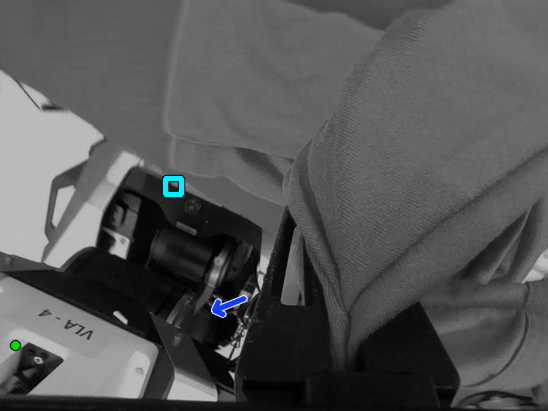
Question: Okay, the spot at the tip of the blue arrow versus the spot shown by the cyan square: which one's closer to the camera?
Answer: Checking the spot at the tip of the blue arrow against the spot shown by the cyan square, the one with less depth is the spot shown by the cyan square.

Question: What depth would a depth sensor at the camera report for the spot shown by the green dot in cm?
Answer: The distance between the lens and the spot shown by the green dot is 37.4 centimeters.

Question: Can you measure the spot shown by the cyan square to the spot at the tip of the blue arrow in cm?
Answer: Taking depth into account, the spot shown by the cyan square and the spot at the tip of the blue arrow are 28.5 centimeters apart.

